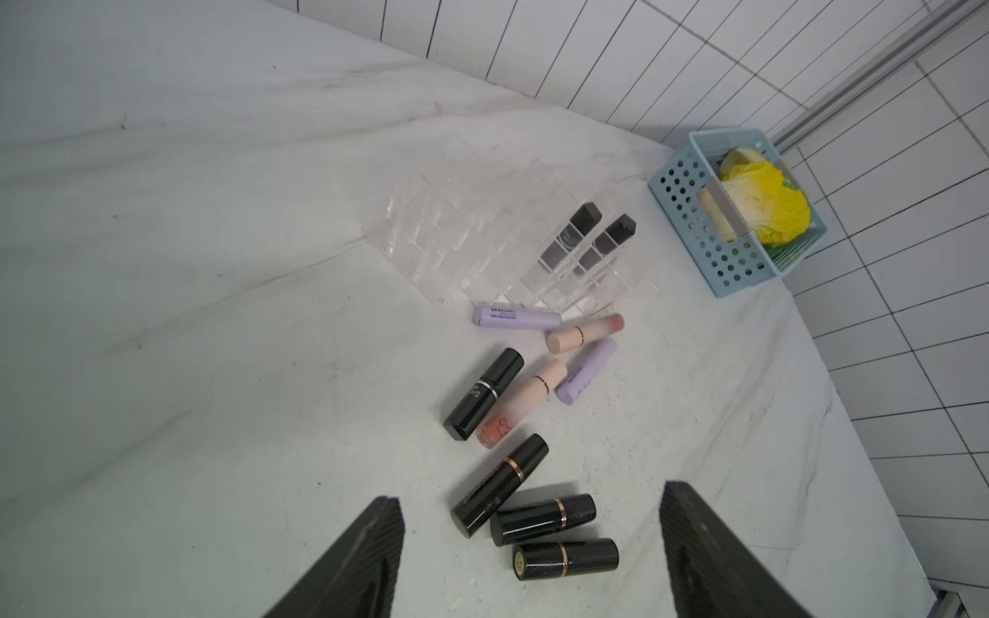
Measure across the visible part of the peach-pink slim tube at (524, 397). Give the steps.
Actual span: about 9.4 cm
Edges: (479, 439), (563, 363)
Span in pixels = sqrt((563 - 479)^2 + (439 - 363)^2) = 113 px
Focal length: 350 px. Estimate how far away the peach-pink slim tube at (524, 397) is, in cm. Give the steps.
Depth = focal length * actual span / span in pixels = 350 * 9.4 / 113 = 29.1 cm
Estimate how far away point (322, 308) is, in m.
0.24
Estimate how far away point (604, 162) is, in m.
0.48
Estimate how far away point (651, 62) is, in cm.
47.3
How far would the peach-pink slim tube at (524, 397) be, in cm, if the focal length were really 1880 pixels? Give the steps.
Depth = focal length * actual span / span in pixels = 1880 * 9.4 / 113 = 156.4 cm
